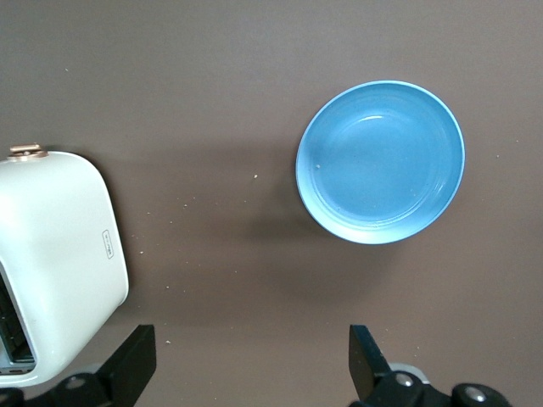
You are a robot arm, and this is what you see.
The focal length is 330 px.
Question: From the wrist camera's view, on which side of the gripper, right or left, could another object sit while sharing the toaster's side?
Answer: left

Question: To get the toaster out of the picture by the longest sideways route, do I slide it right or left?
Answer: right

